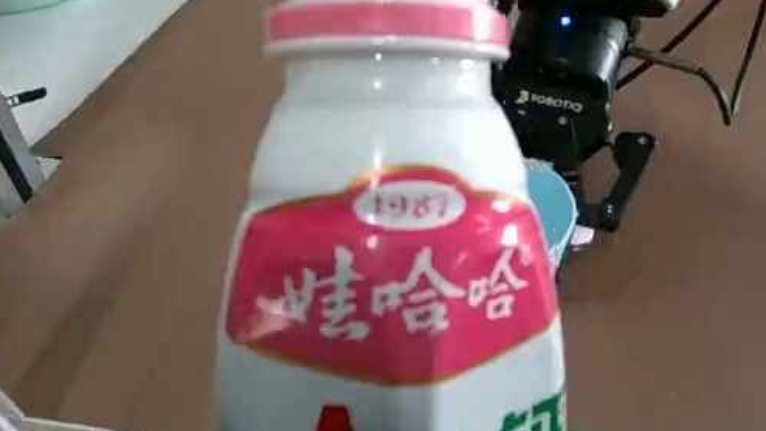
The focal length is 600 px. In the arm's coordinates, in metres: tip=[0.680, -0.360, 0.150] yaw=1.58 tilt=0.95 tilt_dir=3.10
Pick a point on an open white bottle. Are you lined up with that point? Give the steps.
Open white bottle: at (394, 286)
Going straight down, the gripper lands at: (426, 397)
Gap right in the picture ≈ -0.004 m
Gap up in the picture ≈ -0.029 m (measured in the arm's xy plane; from this camera angle, the point appears above the landing spot)
Picture right, in the arm's axes = (cos(yaw), sin(yaw)) = (cos(1.58), sin(1.58)) = (-0.009, 1.000)
Picture up, in the arm's axes = (-sin(yaw), cos(yaw)) = (-1.000, -0.009)
Move = gap right * picture right + gap up * picture up = -0.004 * (-0.009, 1.000) + (-0.029) * (-1.000, -0.009) = (0.029, -0.004) m
Goal = tip + move = (0.680, -0.360) + (0.029, -0.004) = (0.709, -0.364) m
Distance to move = sqrt(0.029^2 + (-0.004)^2) = 0.029 m
Lined up (within 0.02 m)? 0.029 >= 0.02, so no
